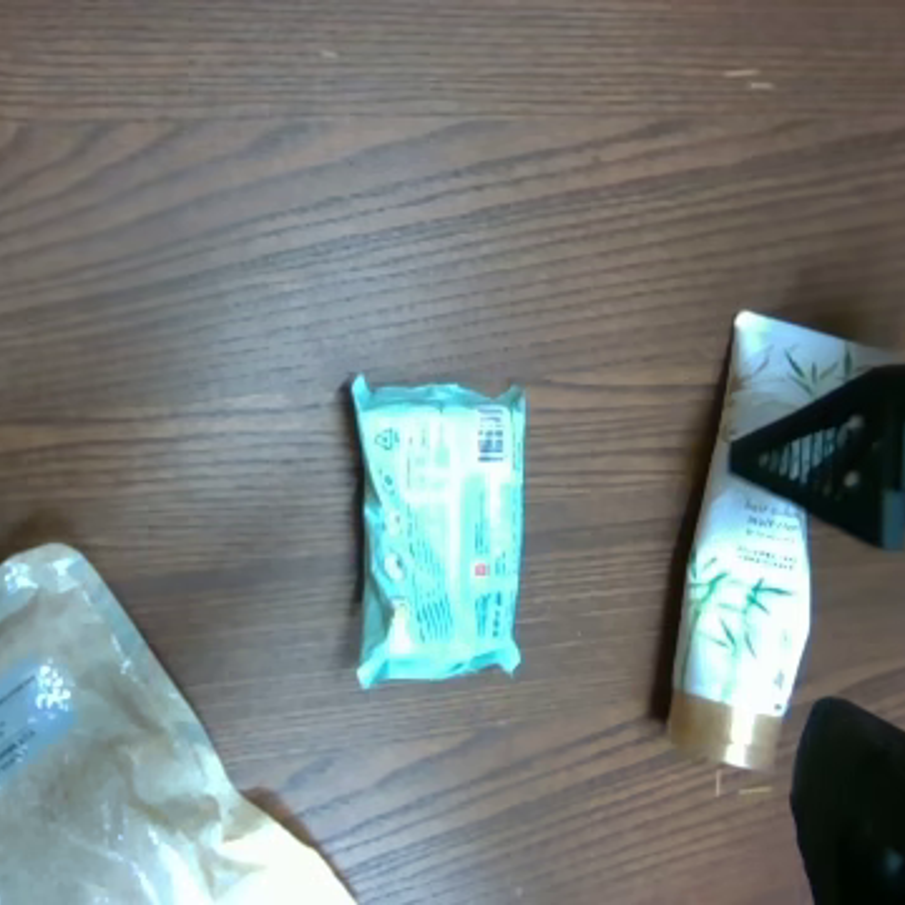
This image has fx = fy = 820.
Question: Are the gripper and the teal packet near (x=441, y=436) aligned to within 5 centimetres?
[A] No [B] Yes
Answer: [A]

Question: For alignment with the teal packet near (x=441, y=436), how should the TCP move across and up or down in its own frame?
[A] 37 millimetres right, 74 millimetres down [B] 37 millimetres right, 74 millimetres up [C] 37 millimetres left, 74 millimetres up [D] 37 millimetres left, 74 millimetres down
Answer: [A]

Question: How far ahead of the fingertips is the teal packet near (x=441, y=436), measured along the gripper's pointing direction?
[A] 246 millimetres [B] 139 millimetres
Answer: [A]

